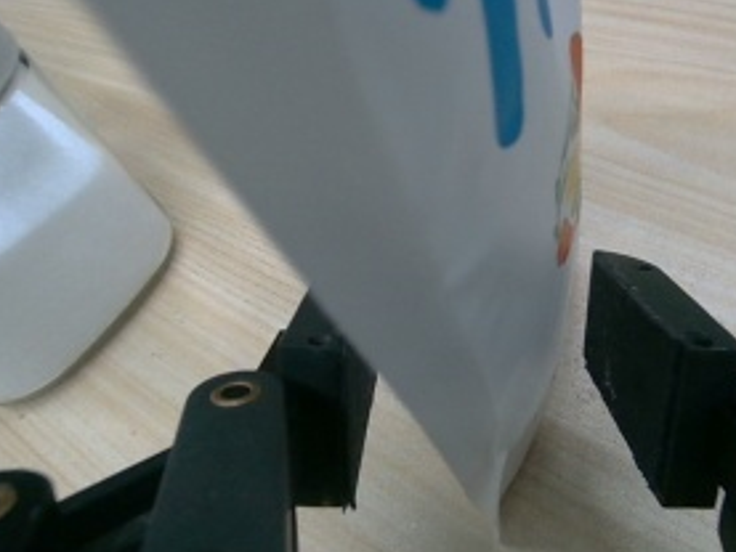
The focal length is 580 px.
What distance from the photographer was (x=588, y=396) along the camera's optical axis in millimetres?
127

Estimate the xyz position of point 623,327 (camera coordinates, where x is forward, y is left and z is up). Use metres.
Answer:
(0.081, -0.037, -0.008)

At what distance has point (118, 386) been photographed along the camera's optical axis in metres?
0.163

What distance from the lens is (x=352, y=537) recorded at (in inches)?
4.95

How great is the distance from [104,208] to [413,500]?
108 millimetres

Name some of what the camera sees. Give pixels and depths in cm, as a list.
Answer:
- bag (405, 181): 3.6 cm

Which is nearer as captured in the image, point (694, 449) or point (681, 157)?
point (694, 449)

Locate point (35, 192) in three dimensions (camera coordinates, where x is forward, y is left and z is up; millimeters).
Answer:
(144, 77, 20)

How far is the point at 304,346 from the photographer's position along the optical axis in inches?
2.90

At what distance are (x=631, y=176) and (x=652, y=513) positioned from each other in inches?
3.51

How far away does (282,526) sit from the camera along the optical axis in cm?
5.2

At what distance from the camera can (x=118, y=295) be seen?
16.9 cm

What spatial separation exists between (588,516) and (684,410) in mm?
57

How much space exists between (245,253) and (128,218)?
1.28 inches

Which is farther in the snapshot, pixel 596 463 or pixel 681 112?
pixel 681 112

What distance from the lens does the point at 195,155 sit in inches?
8.17

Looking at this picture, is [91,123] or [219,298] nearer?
[219,298]

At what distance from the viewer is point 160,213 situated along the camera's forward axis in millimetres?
180
